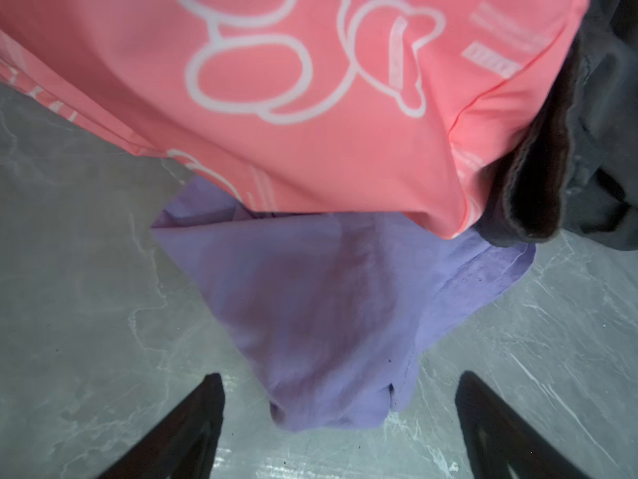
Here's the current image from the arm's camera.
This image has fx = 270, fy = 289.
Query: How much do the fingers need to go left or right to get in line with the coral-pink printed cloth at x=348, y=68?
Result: right: 0.1 inches
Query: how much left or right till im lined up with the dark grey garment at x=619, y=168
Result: right: 9.7 inches
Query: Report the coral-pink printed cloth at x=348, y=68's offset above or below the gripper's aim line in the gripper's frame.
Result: up: 3.7 inches
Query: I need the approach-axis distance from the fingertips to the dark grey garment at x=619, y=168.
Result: 6.8 inches
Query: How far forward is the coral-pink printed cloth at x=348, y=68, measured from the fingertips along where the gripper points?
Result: 1.0 inches
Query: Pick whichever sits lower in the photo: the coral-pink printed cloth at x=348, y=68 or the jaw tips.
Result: the jaw tips
